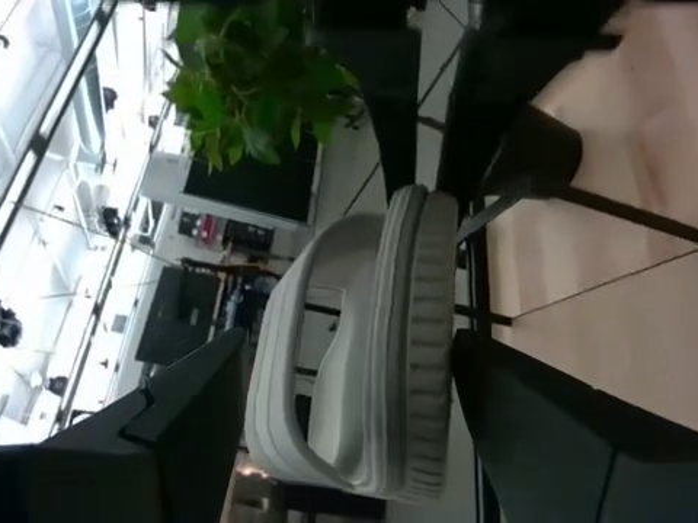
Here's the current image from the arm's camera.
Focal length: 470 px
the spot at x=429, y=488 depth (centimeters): 11
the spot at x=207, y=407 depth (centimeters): 7
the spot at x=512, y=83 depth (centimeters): 13
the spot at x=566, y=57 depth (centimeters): 12
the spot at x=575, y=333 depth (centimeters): 40
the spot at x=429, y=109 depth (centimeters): 321
